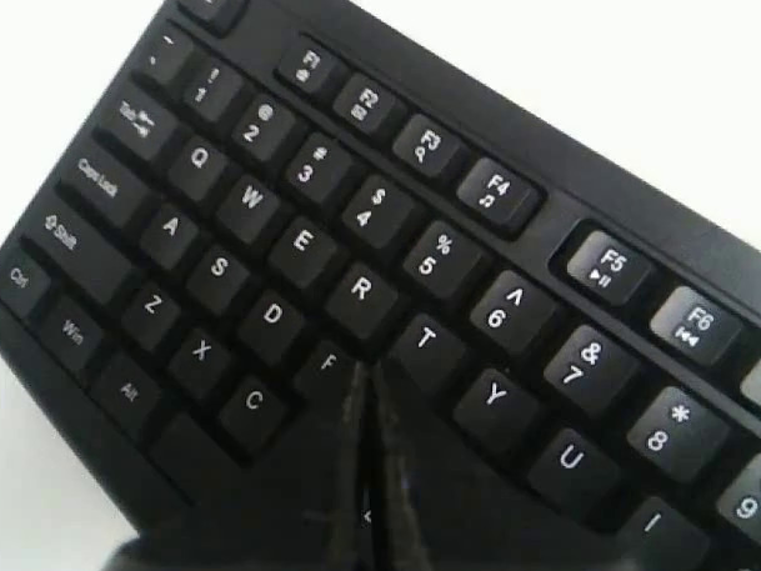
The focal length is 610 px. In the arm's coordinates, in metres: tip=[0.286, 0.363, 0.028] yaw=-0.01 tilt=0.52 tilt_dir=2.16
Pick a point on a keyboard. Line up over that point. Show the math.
Keyboard: at (275, 201)
Going straight down, the gripper lands at: (393, 417)
Offset right in the image ≈ -0.032 m
Offset up in the image ≈ 0.051 m
Image right, in the arm's axes = (cos(yaw), sin(yaw)) = (cos(-0.01), sin(-0.01)) = (1.000, -0.010)
Image up, in the arm's axes = (-sin(yaw), cos(yaw)) = (0.010, 1.000)
Move = offset right × image right + offset up × image up = -0.032 × (1.000, -0.010) + 0.051 × (0.010, 1.000) = (-0.031, 0.051) m
Goal = tip + move = (0.286, 0.363) + (-0.031, 0.051) = (0.255, 0.414) m
Distance to move = √((-0.031)² + 0.051²) = 0.060 m
Lined up to begin with (within 0.02 m)? 0.060 ≥ 0.02, so no
